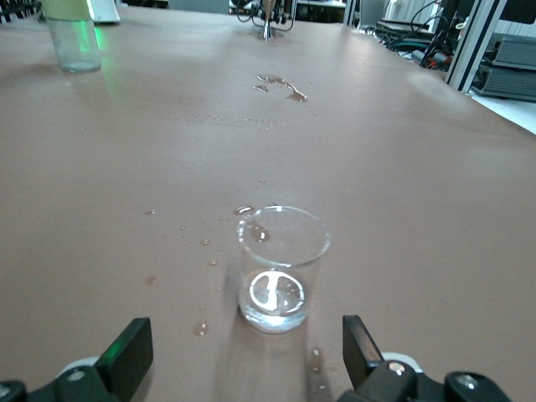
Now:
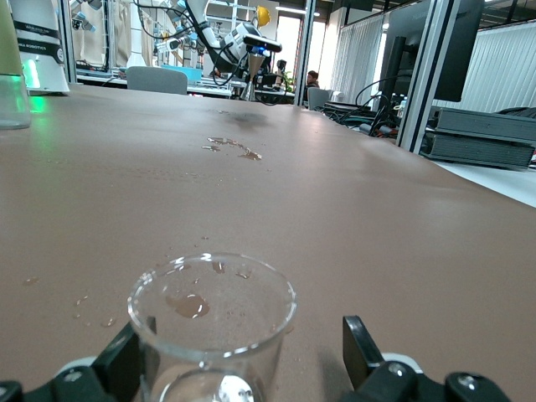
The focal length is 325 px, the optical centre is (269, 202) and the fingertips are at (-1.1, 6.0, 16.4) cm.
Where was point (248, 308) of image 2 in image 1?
[297, 239]
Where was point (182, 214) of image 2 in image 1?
[242, 160]
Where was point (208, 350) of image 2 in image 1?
[274, 261]
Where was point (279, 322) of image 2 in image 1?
[318, 251]
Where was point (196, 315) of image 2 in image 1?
[261, 240]
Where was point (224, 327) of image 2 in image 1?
[281, 250]
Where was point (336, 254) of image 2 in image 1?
[368, 199]
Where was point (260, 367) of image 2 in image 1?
[306, 275]
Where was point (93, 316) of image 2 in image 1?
[194, 237]
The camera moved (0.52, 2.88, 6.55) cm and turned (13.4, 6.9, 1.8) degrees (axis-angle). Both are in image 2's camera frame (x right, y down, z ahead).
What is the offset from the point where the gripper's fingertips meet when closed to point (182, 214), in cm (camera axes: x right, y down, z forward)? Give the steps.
In image 1: (242, 160)
Lens distortion: small
With the camera's turn undone = (242, 160) rotated by (-13.4, -6.9, -1.8) degrees = (202, 238)
Parallax in y = 238 - 214 = 24 px
Pixels from centre = 238 - 202 = 36 px
Depth = (focal length × move down - pixels from centre × move ahead) / parallax = (325 × 2.88 - 36 × 6.55) / 24 = (936 - 235.8) / 24 = 700.2 / 24 = 29.2 cm
Right of the camera = (x - centre x) × depth / focal length = (182 - 269) × 29.2 / 325 = -7.8 cm
Down from the camera = (y - centre y) × depth / focal length = (214 - 202) × 29.2 / 325 = 1.1 cm
Offset = (right, down, depth) - fingertips = (-7.8, 1.1, 29.2) - (-1.1, 6.0, 16.4) = (-6.7, -4.9, 12.8) cm
Between the fingers? no
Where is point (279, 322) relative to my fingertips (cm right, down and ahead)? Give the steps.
In image 1: (318, 251)
Lens distortion: small
With the camera's turn undone = (318, 251) rotated by (-13.4, -6.9, -1.8) degrees = (283, 331)
Parallax in y = 331 - 322 = 9 px, too small to triangulate
Depth by eye ≈ 17.8 cm
Right of the camera = (x - centre x) × depth / focal length = (279 - 269) × 17.8 / 325 = 0.5 cm
Down from the camera = (y - centre y) × depth / focal length = (322 - 202) × 17.8 / 325 = 6.6 cm
Offset = (right, down, depth) - fingertips = (0.5, 6.6, 17.8) - (-1.1, 6.0, 16.4) = (1.6, 0.6, 1.4) cm
Between the fingers? maybe
